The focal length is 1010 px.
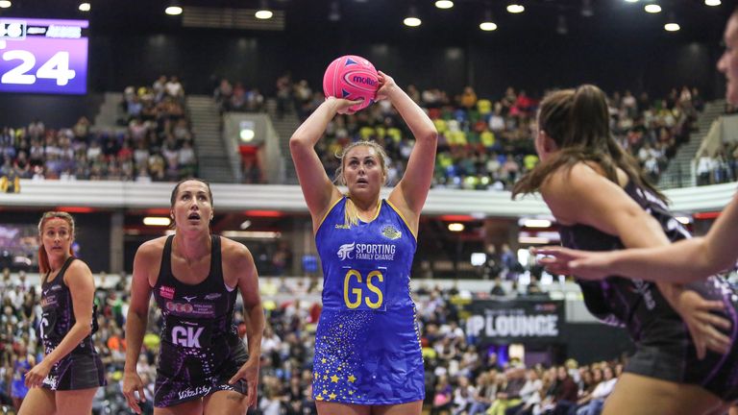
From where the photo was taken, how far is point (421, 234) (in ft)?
99.6

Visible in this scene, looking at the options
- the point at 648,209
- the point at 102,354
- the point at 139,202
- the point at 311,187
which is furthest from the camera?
the point at 139,202

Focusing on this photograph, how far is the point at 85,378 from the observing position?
6492 millimetres

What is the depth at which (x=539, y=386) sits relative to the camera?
1661cm

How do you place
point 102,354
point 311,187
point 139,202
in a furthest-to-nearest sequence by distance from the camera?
point 139,202 → point 102,354 → point 311,187

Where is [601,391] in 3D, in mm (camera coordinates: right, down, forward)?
(3040, 2411, 13234)

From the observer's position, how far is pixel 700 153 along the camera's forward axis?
98.8 ft

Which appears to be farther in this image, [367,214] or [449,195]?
[449,195]

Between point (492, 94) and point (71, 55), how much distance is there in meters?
19.1

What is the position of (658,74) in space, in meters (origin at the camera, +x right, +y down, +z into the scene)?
(10.42, -4.79, 36.34)

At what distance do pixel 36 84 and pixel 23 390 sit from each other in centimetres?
696

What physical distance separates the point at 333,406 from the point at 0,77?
16.0 meters

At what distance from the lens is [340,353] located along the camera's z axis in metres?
5.00

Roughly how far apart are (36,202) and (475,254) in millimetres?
12573

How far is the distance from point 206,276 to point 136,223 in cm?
2511

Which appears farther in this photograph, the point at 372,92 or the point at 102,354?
the point at 102,354

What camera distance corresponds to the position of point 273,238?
30.7m

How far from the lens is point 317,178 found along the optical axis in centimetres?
517

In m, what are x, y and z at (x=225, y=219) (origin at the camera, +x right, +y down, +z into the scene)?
(-4.34, 0.36, 30.52)

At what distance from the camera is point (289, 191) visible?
28.5m

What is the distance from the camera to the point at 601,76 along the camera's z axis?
36469 mm

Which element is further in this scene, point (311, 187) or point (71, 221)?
point (71, 221)

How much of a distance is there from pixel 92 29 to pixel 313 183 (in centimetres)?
3038
